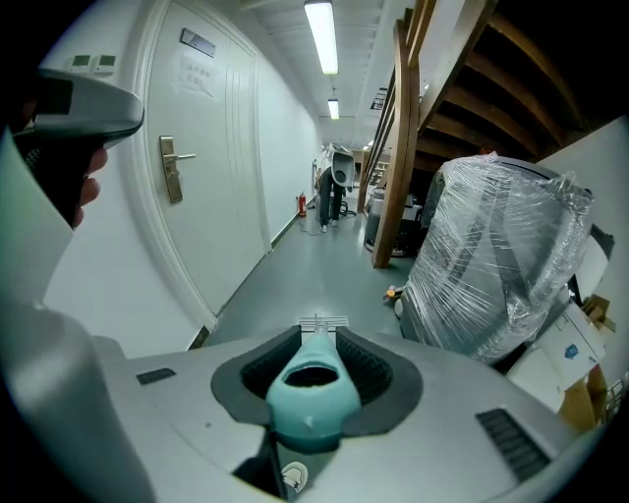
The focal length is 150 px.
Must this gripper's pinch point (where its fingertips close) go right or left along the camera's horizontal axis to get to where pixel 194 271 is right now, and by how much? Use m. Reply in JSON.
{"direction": "left", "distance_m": 0.841}

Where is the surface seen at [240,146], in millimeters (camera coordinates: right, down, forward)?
(-700, -984, 1097)

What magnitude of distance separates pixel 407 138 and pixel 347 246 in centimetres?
153.9

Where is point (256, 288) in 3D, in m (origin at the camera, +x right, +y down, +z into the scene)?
(-0.616, 0.343, 1.423)

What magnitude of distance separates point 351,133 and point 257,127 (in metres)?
4.322

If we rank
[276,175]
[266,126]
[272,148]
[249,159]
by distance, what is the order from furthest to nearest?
[276,175], [272,148], [266,126], [249,159]

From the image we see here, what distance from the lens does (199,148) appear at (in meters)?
0.708

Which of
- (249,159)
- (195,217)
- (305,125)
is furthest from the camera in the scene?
(305,125)

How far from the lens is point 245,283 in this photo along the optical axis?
1.470 meters

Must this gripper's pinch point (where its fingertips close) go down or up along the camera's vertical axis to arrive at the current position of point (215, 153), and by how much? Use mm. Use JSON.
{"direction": "up", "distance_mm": 807}

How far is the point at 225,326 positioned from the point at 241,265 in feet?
2.020

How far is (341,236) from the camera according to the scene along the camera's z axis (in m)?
2.491

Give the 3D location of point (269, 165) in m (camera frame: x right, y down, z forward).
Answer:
(-0.623, -1.174, 1.745)

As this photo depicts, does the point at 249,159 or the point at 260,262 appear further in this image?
the point at 260,262

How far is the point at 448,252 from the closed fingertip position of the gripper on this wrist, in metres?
0.857

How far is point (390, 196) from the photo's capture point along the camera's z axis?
126.8cm

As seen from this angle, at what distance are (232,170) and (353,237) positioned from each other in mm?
1963

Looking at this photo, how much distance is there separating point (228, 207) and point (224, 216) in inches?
3.57

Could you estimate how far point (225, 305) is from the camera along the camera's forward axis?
1204 mm

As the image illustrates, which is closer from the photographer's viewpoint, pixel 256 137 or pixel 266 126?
pixel 256 137

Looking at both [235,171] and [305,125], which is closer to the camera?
[235,171]

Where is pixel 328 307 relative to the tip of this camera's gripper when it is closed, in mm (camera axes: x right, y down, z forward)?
(109, 413, 1141)

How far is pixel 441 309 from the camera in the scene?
620 mm

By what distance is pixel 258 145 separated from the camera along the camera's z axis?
4.317ft

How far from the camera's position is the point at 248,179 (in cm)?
132.5

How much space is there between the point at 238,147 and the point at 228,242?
33.94 inches

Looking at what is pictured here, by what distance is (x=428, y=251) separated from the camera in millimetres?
813
